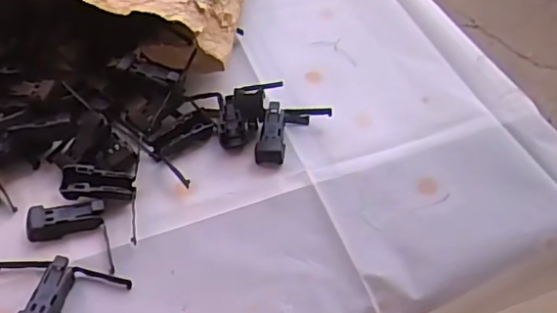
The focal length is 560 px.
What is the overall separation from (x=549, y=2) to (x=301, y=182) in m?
1.421

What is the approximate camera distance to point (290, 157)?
41.2cm

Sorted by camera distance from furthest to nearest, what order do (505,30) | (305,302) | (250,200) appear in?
(505,30) > (250,200) > (305,302)

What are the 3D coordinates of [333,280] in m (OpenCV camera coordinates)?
(0.035, 0.078, 0.351)

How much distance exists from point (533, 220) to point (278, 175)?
17.6cm

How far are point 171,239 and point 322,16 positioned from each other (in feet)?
0.894

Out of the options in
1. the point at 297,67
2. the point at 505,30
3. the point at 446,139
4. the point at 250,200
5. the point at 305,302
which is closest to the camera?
the point at 305,302

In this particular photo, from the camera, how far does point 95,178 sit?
375mm

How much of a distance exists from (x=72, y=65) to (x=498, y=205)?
0.339 meters

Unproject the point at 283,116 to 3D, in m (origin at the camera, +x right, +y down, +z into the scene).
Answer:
(0.004, -0.030, 0.418)

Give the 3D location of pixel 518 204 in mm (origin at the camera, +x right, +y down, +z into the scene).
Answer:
(166, 33, 385)

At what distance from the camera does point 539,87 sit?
1390 millimetres

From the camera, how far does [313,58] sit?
484 millimetres

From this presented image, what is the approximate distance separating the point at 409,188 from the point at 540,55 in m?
1.193

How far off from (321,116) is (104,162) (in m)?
0.165

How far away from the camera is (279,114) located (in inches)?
16.46

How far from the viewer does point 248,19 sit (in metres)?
0.511

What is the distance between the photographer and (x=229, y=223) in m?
0.374

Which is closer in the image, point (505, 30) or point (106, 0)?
point (106, 0)

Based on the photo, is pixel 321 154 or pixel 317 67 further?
pixel 317 67

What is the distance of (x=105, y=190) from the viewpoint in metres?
0.370

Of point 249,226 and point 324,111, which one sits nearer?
point 249,226

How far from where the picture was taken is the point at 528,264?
37.0 cm
